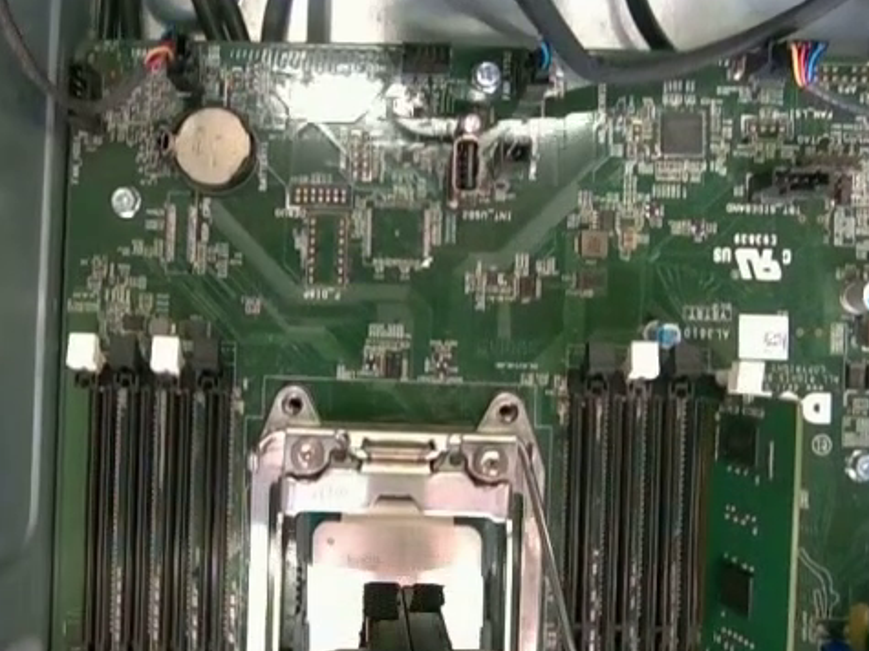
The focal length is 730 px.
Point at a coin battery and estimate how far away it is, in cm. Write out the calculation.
Position in the image: (214, 150)
Endpoints: (187, 112), (241, 184)
Apparent size = sqrt((241 - 187)^2 + (184 - 112)^2) = 90 px
True size: about 2.3 cm
Distance from the camera = focal length * true size / apparent size = 730 * 2.3 / 90 = 18.7 cm
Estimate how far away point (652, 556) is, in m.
0.185
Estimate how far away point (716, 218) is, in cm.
18.9
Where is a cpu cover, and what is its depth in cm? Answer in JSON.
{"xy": [385, 461], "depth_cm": 18.3}
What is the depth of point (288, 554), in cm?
18.6
